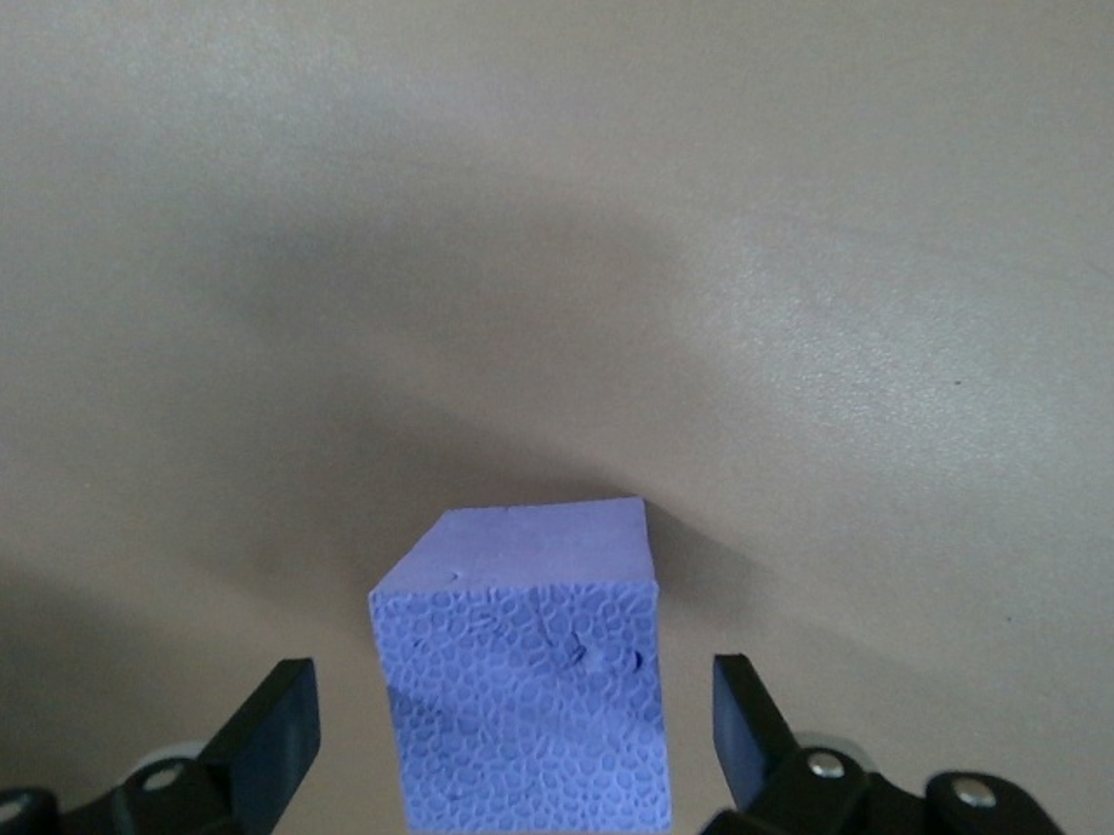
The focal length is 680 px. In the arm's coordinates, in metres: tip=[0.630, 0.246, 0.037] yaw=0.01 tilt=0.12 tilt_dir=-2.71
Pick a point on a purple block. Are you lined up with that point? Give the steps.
Purple block: at (516, 618)
Spot straight below the gripper: (516, 665)
Error right in the image ≈ 0.005 m
Error up in the image ≈ 0.025 m
Image right, in the arm's axes = (cos(yaw), sin(yaw)) = (cos(0.01), sin(0.01)) = (1.000, 0.010)
Image up, in the arm's axes = (-sin(yaw), cos(yaw)) = (-0.010, 1.000)
Move = error right * image right + error up * image up = 0.005 * (1.000, 0.010) + 0.025 * (-0.010, 1.000) = (0.005, 0.025) m
New position = tip + move = (0.630, 0.246) + (0.005, 0.025) = (0.635, 0.271) m
Distance to move = sqrt(0.005^2 + 0.025^2) = 0.025 m
Lined up (within 0.02 m)? 0.025 >= 0.02, so no
